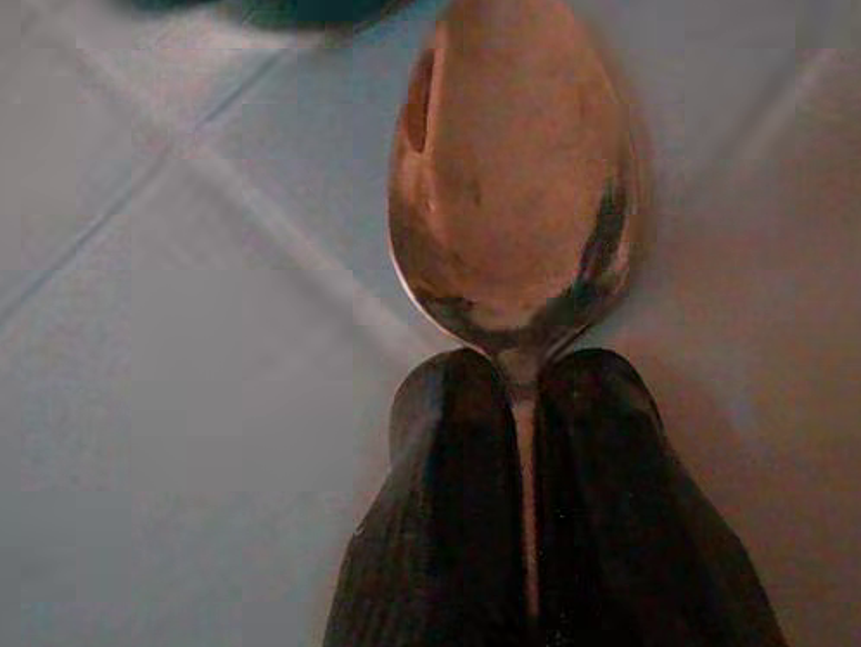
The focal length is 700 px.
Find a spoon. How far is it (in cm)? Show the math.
Pixel: (516, 196)
Edge pixels: (405, 286), (606, 310)
Size in pixels = √((606 - 405)² + (310 - 286)²) = 202 px
True size ≈ 3.5 cm
Depth = focal length · true size / size in pixels = 700 · 3.5 / 202 = 12.1 cm
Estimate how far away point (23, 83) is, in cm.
18.8
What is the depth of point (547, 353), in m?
0.110
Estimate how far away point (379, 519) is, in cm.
6.9
